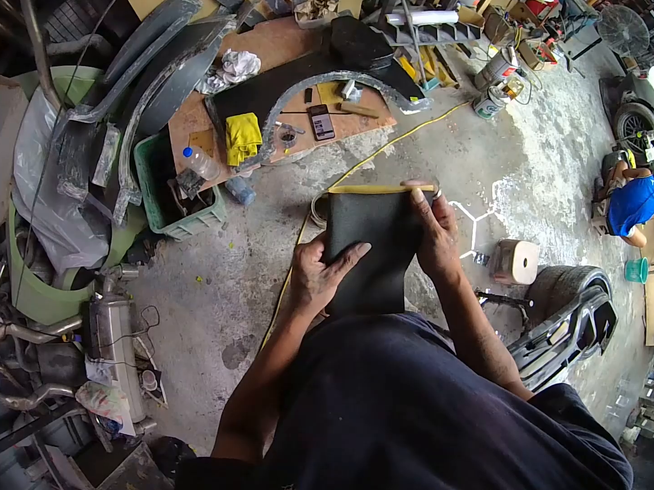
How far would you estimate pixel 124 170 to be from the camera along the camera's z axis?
0.82 metres

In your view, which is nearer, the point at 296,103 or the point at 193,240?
the point at 296,103

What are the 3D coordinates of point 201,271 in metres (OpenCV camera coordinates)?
(-0.690, 0.149, 1.414)

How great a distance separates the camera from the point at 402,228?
36.3cm

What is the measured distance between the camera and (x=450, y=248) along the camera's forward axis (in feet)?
1.09

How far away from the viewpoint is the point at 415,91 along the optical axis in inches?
40.84

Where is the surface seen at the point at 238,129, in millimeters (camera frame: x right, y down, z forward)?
(-345, -442, 964)

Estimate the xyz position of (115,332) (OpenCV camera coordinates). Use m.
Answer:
(-1.151, 0.473, 1.123)

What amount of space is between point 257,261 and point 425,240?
3.966ft

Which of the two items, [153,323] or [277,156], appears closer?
[277,156]

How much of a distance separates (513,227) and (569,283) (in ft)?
1.78

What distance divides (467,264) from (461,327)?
1331 millimetres

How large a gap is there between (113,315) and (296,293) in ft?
4.54

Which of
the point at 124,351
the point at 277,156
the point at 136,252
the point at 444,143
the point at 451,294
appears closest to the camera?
the point at 451,294

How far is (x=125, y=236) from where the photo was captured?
4.126 feet

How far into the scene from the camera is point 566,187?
5.269 feet

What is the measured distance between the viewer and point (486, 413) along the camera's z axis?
19.0 centimetres

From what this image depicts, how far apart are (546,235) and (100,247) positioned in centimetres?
277.0

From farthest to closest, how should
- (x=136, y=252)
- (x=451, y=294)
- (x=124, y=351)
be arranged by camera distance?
(x=136, y=252) > (x=124, y=351) > (x=451, y=294)

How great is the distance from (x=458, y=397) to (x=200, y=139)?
3.946 ft

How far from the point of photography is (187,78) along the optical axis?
921 mm

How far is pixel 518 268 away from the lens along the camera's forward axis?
1337 millimetres

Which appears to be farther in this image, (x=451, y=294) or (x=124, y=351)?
(x=124, y=351)
